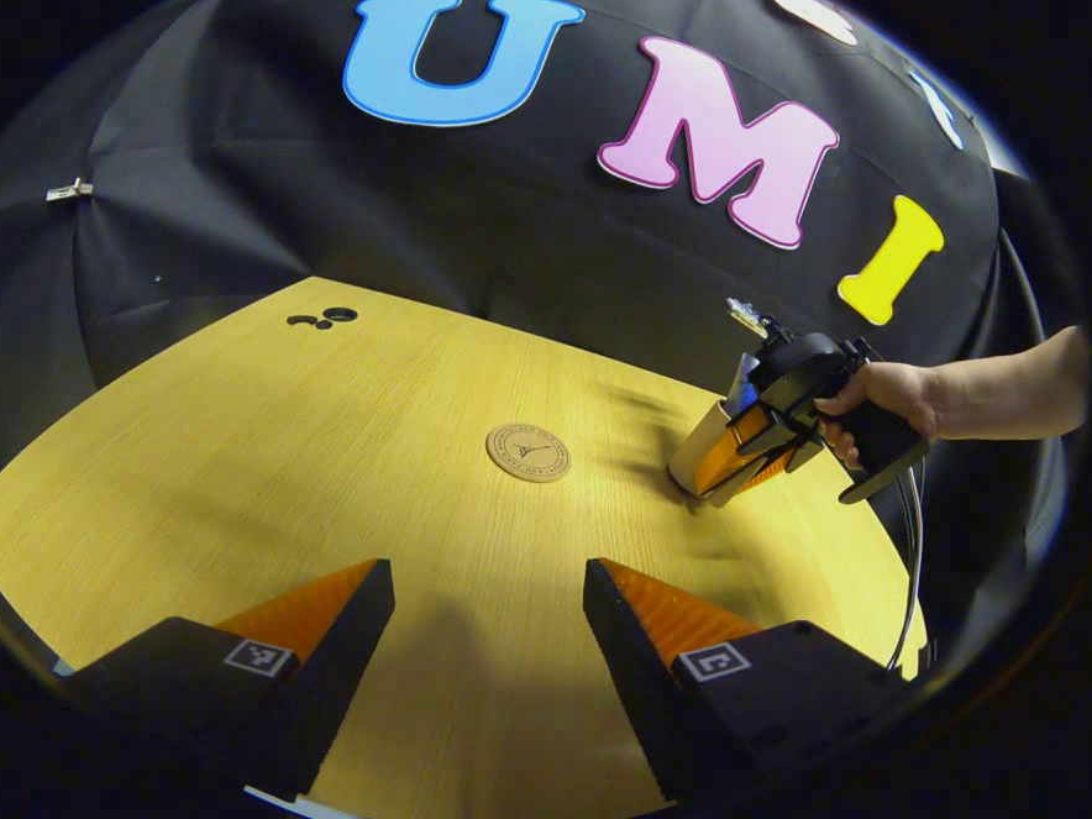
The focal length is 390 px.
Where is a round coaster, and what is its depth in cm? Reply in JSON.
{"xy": [525, 450], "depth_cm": 38.8}
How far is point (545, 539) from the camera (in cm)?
29.2
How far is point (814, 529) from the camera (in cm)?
36.0
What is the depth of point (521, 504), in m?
0.32
